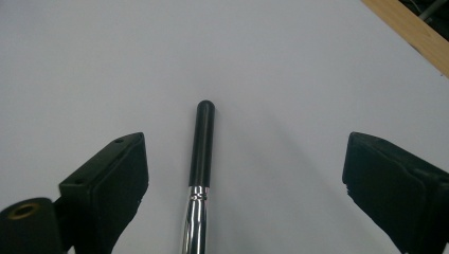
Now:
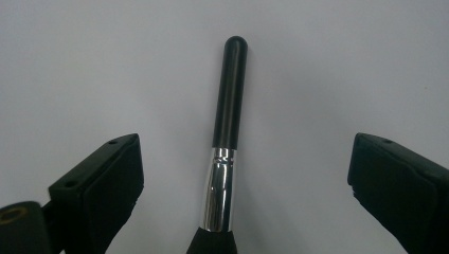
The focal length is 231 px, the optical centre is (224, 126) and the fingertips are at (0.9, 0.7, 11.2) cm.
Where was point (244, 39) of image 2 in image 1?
[212, 102]
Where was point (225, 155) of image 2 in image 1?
[199, 191]
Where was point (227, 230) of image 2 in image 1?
out of view
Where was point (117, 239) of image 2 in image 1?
out of view
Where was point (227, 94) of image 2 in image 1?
[200, 143]
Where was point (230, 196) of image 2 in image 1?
[205, 227]
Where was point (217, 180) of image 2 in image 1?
[193, 214]
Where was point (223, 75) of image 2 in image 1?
[197, 129]
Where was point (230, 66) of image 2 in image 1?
[202, 121]
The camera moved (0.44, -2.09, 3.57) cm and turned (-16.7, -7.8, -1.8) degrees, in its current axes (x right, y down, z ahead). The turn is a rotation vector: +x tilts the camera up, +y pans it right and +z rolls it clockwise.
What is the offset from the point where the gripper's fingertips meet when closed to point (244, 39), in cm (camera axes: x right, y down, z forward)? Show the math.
In image 1: (212, 102)
Lens distortion: small
Without the rotation = (212, 102) rotated by (16.7, 7.8, 1.8) degrees = (246, 30)
Disparity in y = 30 - 39 = -9 px, too small to triangulate
Depth by eye ≈ 15.7 cm
Right of the camera = (x - centre x) · depth / focal length = (244 - 224) · 15.7 / 231 = 1.4 cm
Down from the camera = (y - centre y) · depth / focal length = (39 - 126) · 15.7 / 231 = -5.9 cm
From the fingertips = (right, down, depth) - fingertips = (1.4, -5.9, 15.7) - (0.9, 0.7, 11.2) = (0.5, -6.6, 4.5) cm
If I closed now, would that point be between the fingertips? no
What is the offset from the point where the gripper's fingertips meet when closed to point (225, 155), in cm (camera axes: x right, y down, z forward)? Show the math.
In image 1: (199, 191)
Lens distortion: small
Without the rotation = (199, 191) rotated by (16.7, 7.8, 1.8) degrees = (230, 121)
Disparity in y = 121 - 155 = -34 px
Pixels from centre = 121 - 126 = -5 px
Depth = (focal length · move down - pixels from centre · move ahead) / disparity = (231 · (-2.09) - (-5) · 3.57) / (-34) = (-482.79 - (-17.85)) / (-34) = -464.94 / (-34) = 13.7 cm
Right of the camera = (x - centre x) · depth / focal length = (225 - 224) · 13.7 / 231 = 0.1 cm
Down from the camera = (y - centre y) · depth / focal length = (155 - 126) · 13.7 / 231 = 1.7 cm
From the fingertips = (right, down, depth) - fingertips = (0.1, 1.7, 13.7) - (0.9, 0.7, 11.2) = (-0.8, 1.0, 2.5) cm
If I closed now, would that point be between the fingertips? no
